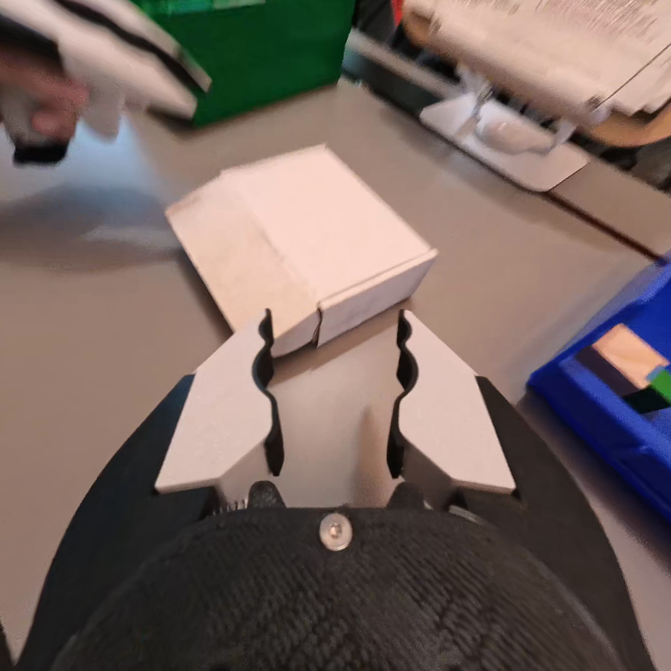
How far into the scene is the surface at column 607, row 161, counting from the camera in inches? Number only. 72.9
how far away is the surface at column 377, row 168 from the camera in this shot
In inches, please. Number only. 14.0
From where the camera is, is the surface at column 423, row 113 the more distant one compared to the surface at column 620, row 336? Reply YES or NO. YES
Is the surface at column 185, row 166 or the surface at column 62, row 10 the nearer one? surface at column 62, row 10
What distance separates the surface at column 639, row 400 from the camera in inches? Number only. 8.6
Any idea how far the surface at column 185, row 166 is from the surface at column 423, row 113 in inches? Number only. 14.3
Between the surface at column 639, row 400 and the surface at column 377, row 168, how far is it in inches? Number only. 13.7
